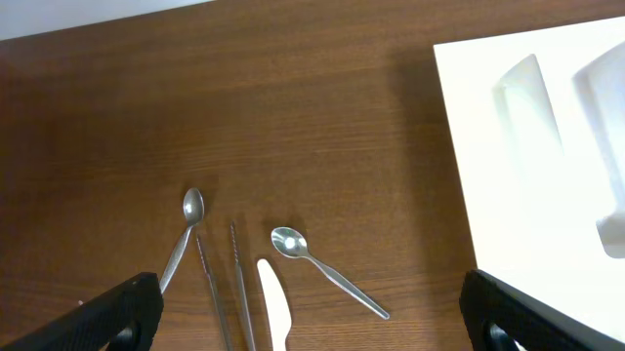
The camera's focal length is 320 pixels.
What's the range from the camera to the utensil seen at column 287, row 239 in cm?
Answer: Roughly 32.9 centimeters from the viewpoint.
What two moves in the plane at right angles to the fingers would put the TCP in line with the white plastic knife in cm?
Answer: 3.6 centimeters left and 19.3 centimeters down in the gripper's frame.
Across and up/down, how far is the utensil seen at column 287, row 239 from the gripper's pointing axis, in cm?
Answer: The sideways and vertical offset from the gripper's axis to the utensil seen at column 287, row 239 is 2.8 centimeters left and 13.1 centimeters down.
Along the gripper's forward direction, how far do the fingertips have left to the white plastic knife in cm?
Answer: About 15.6 centimeters, forward only.
